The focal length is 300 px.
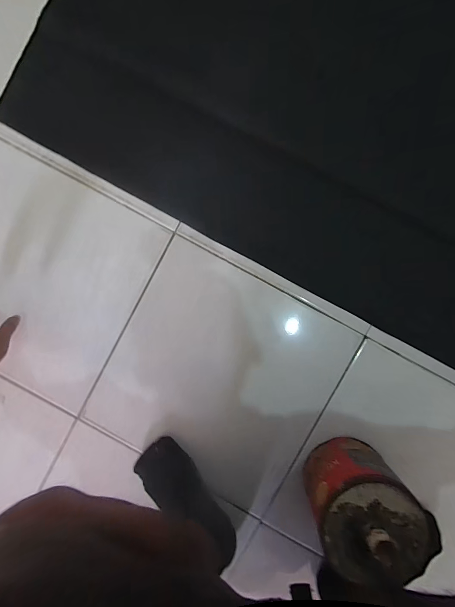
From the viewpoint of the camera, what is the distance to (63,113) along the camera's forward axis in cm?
56.0

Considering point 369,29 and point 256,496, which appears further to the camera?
point 369,29

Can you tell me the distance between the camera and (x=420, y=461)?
0.557 m

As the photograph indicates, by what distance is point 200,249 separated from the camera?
546mm

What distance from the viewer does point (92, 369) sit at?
56.9 cm

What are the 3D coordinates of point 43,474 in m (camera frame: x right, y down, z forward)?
(-0.349, 0.323, 0.572)

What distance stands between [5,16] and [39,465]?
84.4 cm

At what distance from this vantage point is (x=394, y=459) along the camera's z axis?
0.564m

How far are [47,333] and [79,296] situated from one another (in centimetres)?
9.0

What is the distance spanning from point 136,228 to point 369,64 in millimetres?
650

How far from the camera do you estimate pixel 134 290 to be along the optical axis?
563 mm

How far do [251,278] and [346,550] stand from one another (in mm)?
419

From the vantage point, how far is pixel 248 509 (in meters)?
0.560

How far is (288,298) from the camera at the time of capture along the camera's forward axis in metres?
0.544

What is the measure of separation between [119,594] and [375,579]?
0.324 meters

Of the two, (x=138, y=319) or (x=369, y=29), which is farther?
(x=369, y=29)

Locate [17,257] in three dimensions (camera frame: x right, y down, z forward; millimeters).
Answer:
(-391, -85, 563)

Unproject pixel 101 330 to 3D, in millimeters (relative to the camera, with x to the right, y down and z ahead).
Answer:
(-238, 50, 568)

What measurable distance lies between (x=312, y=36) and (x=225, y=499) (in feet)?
3.407

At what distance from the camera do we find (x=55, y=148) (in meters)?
0.558
